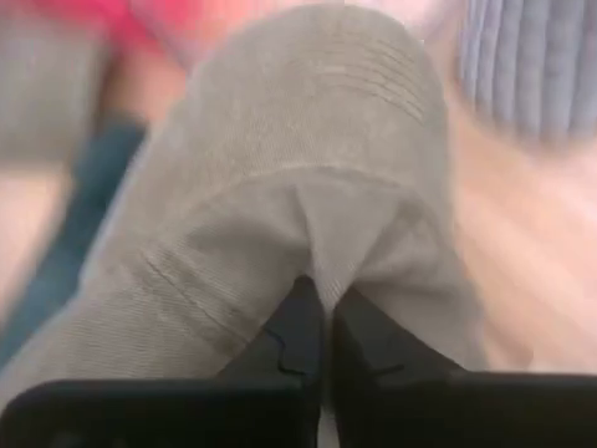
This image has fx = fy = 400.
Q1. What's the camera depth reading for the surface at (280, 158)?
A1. I'd say 4.7 inches.

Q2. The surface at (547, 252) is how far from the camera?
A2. It's about 11.6 inches away.

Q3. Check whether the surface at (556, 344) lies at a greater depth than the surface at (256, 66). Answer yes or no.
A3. yes

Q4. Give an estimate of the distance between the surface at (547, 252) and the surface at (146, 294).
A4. Looks like 11.4 inches.

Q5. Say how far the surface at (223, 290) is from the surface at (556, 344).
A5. Approximately 10.4 inches.

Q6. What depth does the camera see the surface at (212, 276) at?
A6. I'd say 4.2 inches.

